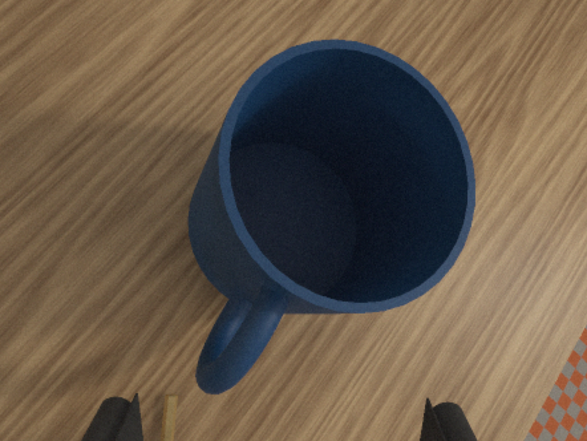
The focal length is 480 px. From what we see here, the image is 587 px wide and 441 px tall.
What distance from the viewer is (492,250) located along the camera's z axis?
0.26 m

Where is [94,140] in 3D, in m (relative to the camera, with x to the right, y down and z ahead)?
(-0.086, -0.034, 0.209)

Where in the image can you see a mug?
(326, 197)

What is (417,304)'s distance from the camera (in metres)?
0.24

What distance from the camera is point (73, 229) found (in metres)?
0.20

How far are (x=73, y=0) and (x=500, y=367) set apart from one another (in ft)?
0.90

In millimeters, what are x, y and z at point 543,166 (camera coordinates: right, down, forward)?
(147, -31, 285)

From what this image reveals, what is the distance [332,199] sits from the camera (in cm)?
23.4

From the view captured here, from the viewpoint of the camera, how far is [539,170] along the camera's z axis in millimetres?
283

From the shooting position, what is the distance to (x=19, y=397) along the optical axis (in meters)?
0.18

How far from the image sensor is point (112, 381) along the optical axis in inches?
7.56

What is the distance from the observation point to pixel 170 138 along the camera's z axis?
22.0cm

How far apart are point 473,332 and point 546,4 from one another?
21.1 cm
